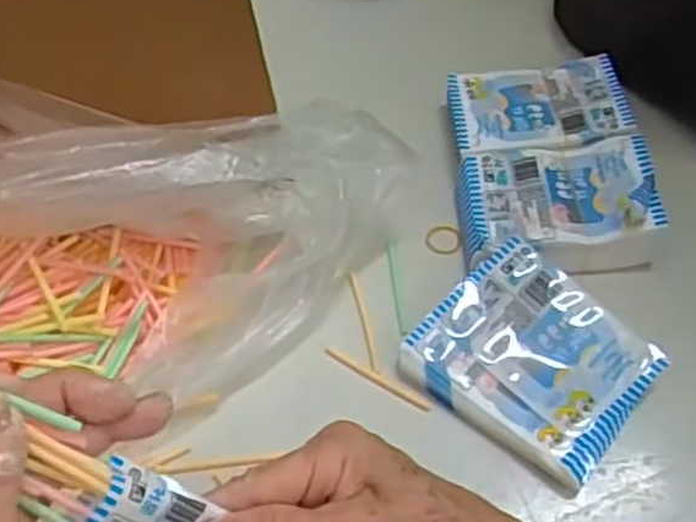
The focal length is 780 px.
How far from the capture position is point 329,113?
42.2cm

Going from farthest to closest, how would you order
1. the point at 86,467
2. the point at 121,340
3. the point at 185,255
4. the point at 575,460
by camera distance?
the point at 185,255 → the point at 121,340 → the point at 575,460 → the point at 86,467

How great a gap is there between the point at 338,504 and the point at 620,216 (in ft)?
0.754

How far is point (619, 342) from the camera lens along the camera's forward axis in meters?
0.401

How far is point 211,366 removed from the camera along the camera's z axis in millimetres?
400

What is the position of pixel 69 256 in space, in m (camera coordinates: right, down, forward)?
(-0.152, -0.002, 0.431)

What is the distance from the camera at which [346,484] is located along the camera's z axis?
307 mm

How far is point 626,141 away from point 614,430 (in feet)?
0.553

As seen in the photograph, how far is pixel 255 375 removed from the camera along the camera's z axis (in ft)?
1.392

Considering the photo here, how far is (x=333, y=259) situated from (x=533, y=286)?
10.9 cm

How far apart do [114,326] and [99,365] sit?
0.023m

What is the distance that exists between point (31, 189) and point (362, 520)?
0.643ft

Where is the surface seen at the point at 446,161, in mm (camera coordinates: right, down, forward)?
(63, -63, 496)

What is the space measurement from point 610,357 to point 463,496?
0.440 feet

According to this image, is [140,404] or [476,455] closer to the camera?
[140,404]

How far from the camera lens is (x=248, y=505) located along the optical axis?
305 mm

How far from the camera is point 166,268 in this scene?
444 millimetres

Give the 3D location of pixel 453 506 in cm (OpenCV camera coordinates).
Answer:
(4.0, 9.4, 30.0)

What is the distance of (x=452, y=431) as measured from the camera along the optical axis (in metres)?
0.399

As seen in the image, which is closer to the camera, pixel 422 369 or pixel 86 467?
pixel 86 467

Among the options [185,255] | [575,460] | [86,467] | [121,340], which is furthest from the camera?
[185,255]

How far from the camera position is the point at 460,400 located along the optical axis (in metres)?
0.400
